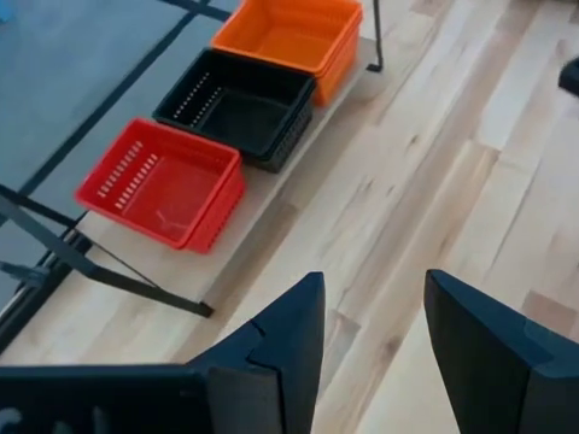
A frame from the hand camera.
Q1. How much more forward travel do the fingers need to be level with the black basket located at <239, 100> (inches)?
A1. 16.5 inches

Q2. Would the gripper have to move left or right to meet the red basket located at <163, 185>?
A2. Left

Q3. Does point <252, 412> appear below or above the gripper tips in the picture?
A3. Below

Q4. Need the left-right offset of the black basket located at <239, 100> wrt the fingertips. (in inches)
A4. 5.4 inches left

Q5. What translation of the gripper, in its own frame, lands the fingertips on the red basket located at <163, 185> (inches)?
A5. 8.7 inches left, 2.5 inches down, 14.0 inches forward

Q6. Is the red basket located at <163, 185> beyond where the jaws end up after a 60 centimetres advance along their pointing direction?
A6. No

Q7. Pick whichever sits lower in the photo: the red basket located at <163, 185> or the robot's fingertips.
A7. The robot's fingertips

